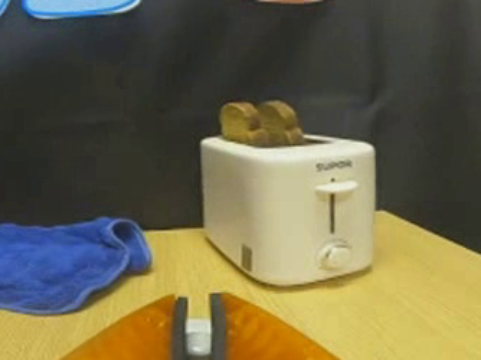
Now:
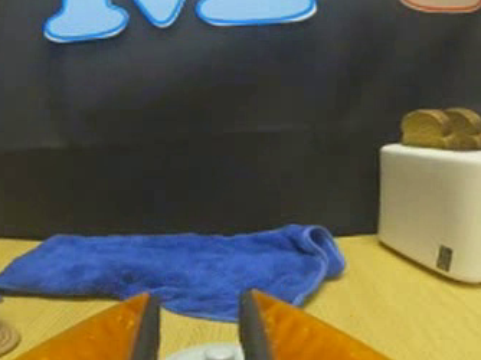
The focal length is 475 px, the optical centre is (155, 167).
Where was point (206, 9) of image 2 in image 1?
[32, 2]
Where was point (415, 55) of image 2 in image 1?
[251, 46]
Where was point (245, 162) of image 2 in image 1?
[68, 153]
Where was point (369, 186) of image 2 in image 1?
[194, 180]
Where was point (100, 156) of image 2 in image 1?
out of view
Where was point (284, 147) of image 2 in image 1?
[107, 139]
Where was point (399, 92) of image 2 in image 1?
[231, 84]
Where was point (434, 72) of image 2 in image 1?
[273, 64]
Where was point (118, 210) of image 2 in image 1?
out of view
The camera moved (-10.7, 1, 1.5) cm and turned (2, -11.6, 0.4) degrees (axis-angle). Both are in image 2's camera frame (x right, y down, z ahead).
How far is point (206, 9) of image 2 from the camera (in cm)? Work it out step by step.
In image 1: (32, 2)
Lens distortion: too large to triangulate
Estimated depth ~ 58.3 cm
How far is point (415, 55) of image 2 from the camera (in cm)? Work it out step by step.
In image 1: (251, 46)
Lens distortion: too large to triangulate
Estimated depth ~ 55.5 cm
